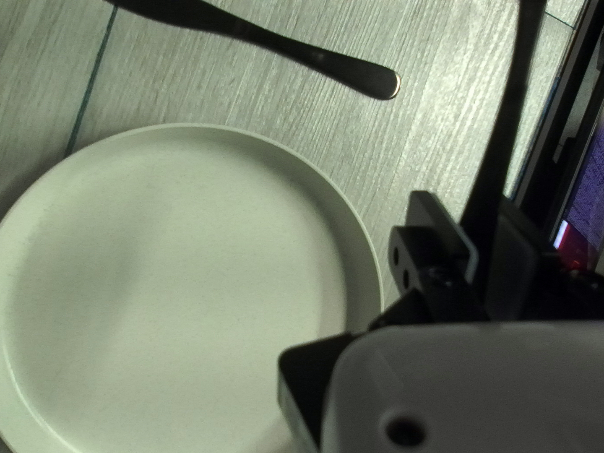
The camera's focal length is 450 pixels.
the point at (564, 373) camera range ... 7 centimetres
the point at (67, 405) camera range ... 28 centimetres
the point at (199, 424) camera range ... 31 centimetres
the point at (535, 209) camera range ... 36 centimetres
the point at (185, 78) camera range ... 28 centimetres
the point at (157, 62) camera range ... 27 centimetres
